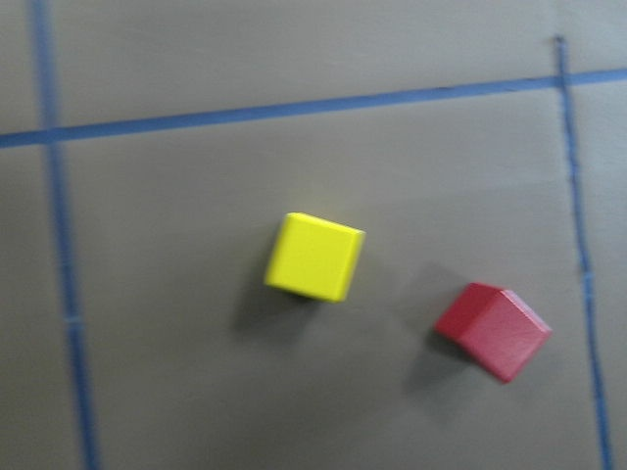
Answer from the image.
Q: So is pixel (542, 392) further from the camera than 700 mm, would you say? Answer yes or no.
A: no
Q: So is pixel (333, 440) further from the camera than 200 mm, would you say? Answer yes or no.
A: yes
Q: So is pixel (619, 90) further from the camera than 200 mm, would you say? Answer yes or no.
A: yes
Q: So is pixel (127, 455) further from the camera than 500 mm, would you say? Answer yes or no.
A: no
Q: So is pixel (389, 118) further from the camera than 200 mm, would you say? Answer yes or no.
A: yes
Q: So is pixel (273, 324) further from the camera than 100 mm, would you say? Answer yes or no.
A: yes
